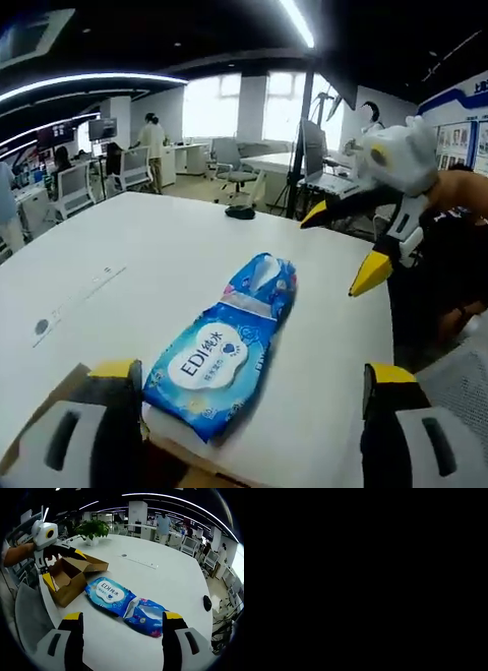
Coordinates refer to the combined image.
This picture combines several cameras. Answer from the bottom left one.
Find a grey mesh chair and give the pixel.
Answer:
[27,617]

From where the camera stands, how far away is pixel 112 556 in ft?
1.86

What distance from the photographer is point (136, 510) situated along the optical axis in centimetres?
396.8

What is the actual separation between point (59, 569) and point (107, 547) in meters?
0.45

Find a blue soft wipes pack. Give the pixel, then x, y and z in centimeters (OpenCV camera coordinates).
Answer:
(114, 595), at (-2.7, 6.0, 27.3)

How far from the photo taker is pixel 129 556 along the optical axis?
0.56 m

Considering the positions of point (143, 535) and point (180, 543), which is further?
point (143, 535)

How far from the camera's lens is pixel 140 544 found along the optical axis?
0.78 metres

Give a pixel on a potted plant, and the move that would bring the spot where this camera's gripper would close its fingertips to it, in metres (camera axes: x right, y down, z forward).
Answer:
(93, 528), offset (-0.284, -0.527, 0.492)

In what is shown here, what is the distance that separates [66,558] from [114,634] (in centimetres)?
49.3

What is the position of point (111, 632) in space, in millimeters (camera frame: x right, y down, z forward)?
(-33, 172, 211)

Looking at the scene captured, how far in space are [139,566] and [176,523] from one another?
6.24m

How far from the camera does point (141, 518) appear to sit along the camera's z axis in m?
4.24

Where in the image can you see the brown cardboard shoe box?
(70, 578)

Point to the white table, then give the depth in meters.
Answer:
(168,572), 0.437 meters

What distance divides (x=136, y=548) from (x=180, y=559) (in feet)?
1.37

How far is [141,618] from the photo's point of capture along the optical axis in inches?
7.80

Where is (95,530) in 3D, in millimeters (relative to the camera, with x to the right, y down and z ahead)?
(-259, -454, 647)

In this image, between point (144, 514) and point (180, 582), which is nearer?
point (180, 582)

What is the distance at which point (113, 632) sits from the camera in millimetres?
210

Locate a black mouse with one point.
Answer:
[207,603]

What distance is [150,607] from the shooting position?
0.22 meters

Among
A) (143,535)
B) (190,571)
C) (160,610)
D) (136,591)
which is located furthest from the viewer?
(143,535)
